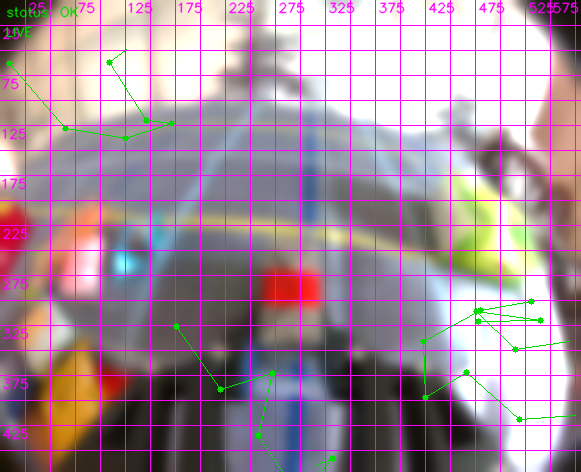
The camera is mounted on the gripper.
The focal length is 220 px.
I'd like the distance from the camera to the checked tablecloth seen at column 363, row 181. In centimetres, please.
~23 centimeters
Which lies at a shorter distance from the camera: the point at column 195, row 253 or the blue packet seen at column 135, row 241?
the blue packet seen at column 135, row 241
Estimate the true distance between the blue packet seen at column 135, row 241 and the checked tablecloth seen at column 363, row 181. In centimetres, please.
~22 centimeters
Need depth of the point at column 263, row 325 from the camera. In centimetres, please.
~9 centimeters
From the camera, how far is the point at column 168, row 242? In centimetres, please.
~15 centimeters
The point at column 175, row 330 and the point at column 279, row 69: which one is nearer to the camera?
the point at column 175, row 330
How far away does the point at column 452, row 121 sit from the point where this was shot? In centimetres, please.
~69 centimeters
